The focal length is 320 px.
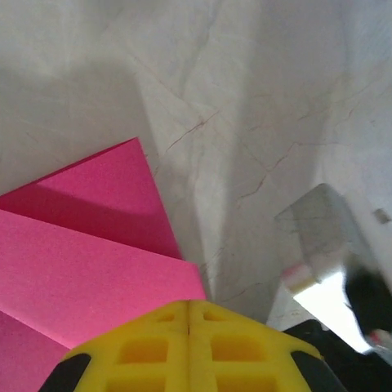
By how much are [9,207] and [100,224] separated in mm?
31

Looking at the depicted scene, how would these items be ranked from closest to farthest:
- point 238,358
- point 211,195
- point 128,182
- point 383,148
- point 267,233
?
1. point 238,358
2. point 128,182
3. point 211,195
4. point 267,233
5. point 383,148

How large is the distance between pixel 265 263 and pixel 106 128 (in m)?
0.12

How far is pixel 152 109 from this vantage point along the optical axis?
13.4 cm

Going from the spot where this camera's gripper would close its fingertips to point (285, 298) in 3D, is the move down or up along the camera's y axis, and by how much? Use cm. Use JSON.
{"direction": "down", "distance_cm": 2.9}

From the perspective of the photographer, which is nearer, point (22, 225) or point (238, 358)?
point (238, 358)

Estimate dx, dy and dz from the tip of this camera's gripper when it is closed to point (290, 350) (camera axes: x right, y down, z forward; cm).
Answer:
(2.1, -0.5, -2.9)

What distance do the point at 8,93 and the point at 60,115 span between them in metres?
0.02

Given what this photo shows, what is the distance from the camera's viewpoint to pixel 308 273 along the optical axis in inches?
3.54

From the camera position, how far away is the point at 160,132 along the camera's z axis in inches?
5.38

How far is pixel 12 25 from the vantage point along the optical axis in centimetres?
9.7

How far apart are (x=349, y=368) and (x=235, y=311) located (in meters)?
0.06

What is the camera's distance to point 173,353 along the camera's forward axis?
0.06 meters

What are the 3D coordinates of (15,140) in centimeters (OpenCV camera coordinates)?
(-5.7, -1.7, 9.8)

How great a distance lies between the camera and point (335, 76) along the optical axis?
252 mm

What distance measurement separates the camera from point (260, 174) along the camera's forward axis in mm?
185

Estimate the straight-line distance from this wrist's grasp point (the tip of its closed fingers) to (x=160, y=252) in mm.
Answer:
46

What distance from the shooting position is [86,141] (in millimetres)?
114

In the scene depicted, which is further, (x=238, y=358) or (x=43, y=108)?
(x=43, y=108)

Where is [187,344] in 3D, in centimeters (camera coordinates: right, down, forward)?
(-0.2, 3.1, 6.6)

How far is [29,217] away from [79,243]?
1.8cm

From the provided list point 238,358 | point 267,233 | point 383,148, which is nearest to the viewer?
point 238,358

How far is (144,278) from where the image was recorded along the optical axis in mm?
124

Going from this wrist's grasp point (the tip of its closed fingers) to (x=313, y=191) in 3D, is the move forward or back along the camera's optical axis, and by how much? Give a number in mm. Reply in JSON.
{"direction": "forward", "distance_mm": 24}

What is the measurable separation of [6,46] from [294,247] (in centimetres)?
10.9

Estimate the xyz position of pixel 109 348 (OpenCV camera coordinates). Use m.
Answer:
(-0.018, 0.031, 0.065)

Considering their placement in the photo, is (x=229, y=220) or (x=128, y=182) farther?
(x=229, y=220)
